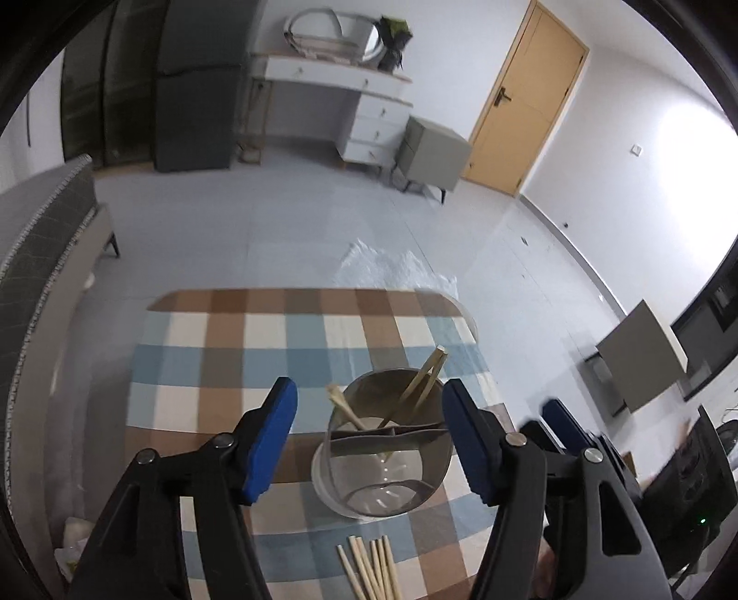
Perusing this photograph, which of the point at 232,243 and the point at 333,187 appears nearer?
the point at 232,243

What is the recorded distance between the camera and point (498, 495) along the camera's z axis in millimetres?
63

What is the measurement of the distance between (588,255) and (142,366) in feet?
9.865

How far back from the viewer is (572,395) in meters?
1.008

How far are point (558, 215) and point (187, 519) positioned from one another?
127.11 inches

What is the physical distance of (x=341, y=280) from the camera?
3.418 feet

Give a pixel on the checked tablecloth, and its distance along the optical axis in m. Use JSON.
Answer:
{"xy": [221, 360], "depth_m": 0.360}

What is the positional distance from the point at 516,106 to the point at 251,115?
2.255 m

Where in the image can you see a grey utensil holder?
[382, 456]

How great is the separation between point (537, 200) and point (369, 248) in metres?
2.432

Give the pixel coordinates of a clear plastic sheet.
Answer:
(392, 267)

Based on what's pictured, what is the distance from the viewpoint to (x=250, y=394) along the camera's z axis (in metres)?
0.345

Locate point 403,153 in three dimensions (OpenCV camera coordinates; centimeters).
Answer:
(22.9, -105.9, 163.9)

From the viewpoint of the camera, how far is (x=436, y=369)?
212 mm

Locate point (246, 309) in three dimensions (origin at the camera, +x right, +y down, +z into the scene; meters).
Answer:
(-0.194, -0.009, 0.427)

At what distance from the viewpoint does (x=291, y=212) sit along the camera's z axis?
124.7 cm

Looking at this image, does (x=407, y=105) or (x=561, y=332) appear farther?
(x=407, y=105)

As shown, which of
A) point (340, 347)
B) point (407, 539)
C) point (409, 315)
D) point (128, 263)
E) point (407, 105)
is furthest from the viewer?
point (407, 105)

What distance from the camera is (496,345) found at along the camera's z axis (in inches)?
41.61

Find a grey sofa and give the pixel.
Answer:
(41, 276)

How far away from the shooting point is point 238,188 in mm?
1282
